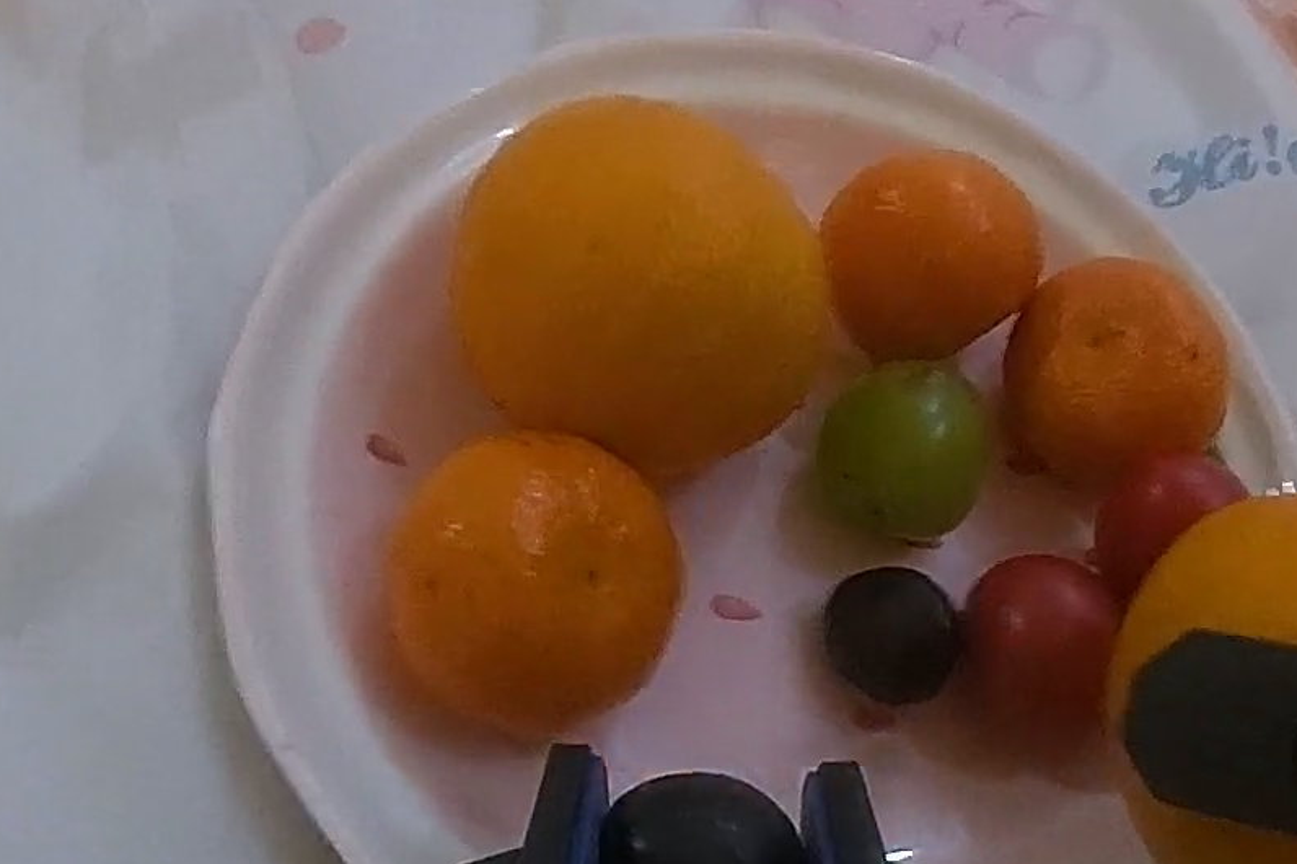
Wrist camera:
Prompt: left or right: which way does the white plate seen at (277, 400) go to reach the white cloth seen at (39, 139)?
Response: Left.

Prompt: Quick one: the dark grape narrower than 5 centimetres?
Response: Yes.

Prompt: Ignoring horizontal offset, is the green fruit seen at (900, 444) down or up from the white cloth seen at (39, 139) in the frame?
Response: Down.

